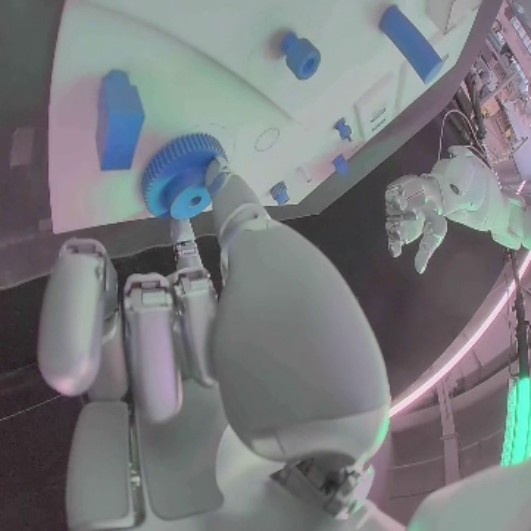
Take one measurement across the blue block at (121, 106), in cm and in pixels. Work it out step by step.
Physical span ≈ 3.2 cm
Edges: (118, 170), (123, 70)
Span in pixels = √((123 − 118)² + (170 − 70)²) = 100 px
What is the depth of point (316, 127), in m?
0.170
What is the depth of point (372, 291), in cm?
88.6
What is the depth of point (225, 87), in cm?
8.9
